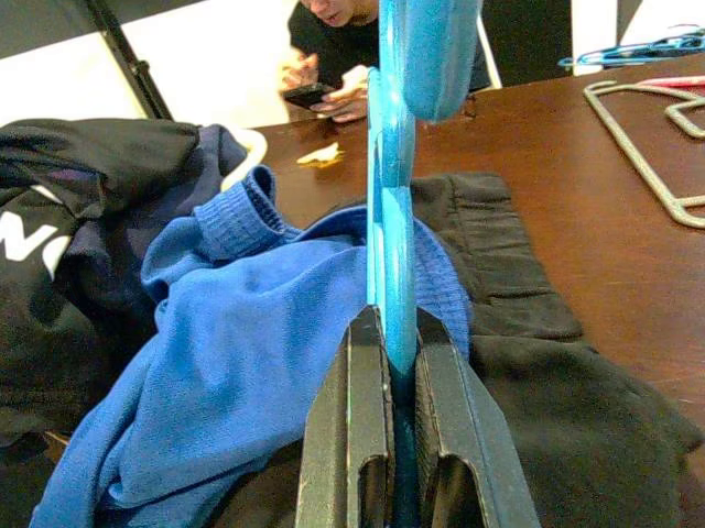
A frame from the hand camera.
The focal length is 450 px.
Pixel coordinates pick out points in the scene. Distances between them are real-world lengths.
Q1. What's the as-the-crow-flies distance from pixel 587,268 to pixel 82,476?
A1. 26.8cm.

Q2. Less than 30cm between the lens and pixel 445,309? Reply YES or NO.
A2. YES.

Q3. Please tell me the depth of pixel 300,262 as seen from the camera.
A3. 21.3cm.

Q4. Depth to pixel 587,268, please.
A4. 26.6cm.

Q5. between pixel 39,303 and pixel 441,285 which is further from camera
A5. Pixel 39,303.

Q6. What's the range from the camera to pixel 82,476?
A6. 16.0cm.

